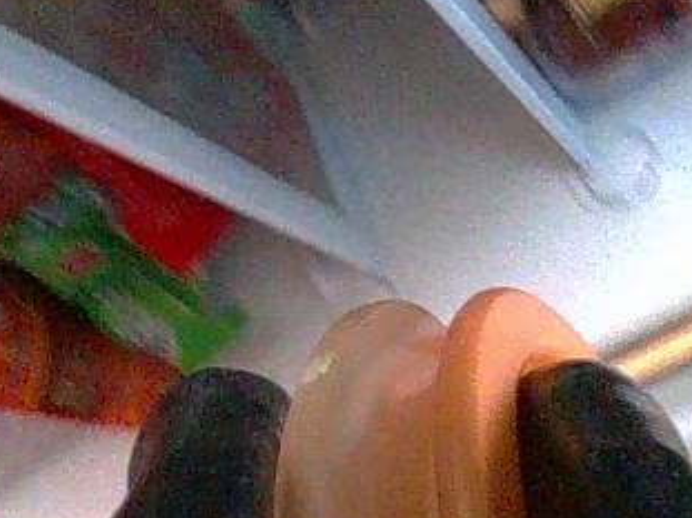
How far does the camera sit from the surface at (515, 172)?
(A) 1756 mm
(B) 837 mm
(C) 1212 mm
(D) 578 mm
(D) 578 mm
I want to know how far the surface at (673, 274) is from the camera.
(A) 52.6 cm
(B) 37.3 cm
(A) 52.6 cm
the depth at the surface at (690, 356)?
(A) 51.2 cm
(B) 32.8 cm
(A) 51.2 cm
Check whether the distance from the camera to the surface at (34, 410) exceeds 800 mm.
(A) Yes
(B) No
(B) No
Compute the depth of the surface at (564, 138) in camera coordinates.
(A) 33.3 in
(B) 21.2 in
(B) 21.2 in
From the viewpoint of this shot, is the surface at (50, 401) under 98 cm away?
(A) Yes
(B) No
(A) Yes
